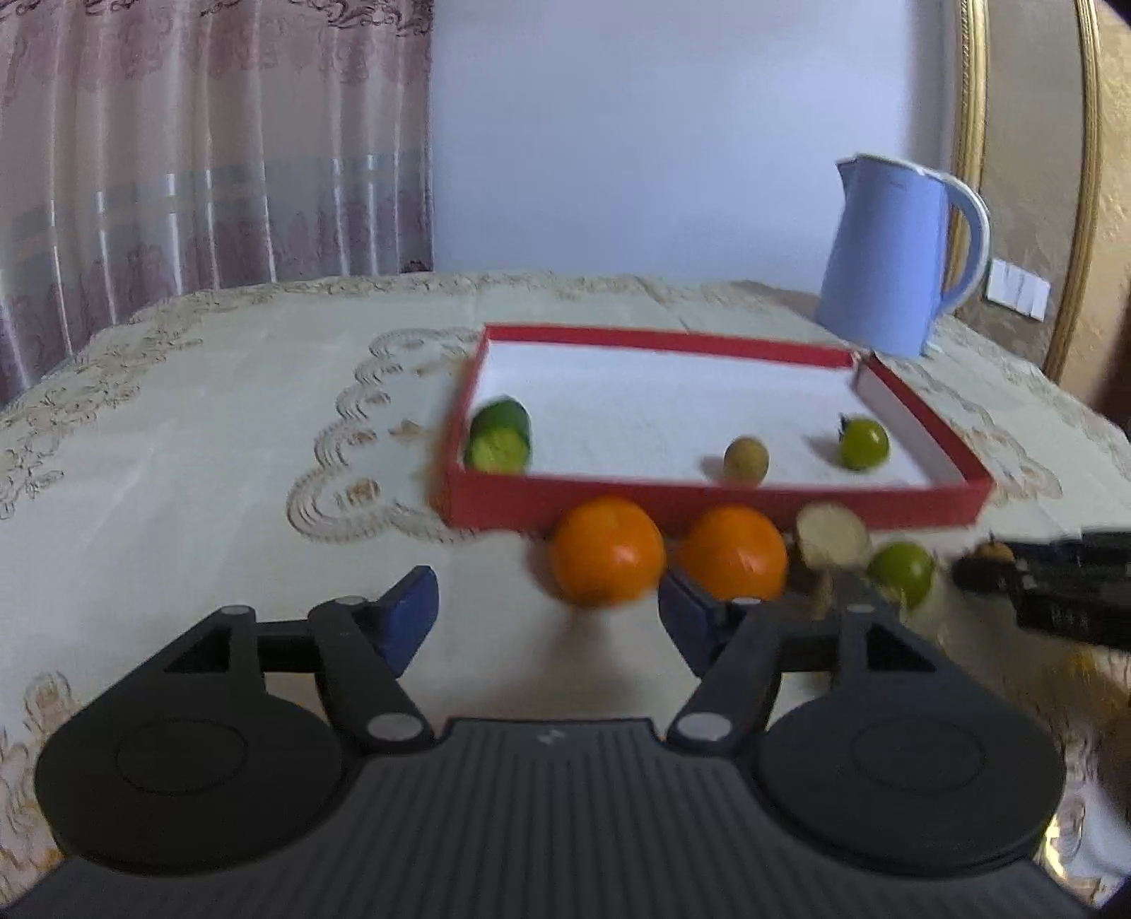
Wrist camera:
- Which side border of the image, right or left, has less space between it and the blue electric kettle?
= right
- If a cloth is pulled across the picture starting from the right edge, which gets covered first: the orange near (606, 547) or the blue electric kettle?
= the blue electric kettle
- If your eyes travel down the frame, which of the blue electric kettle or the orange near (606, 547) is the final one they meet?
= the orange
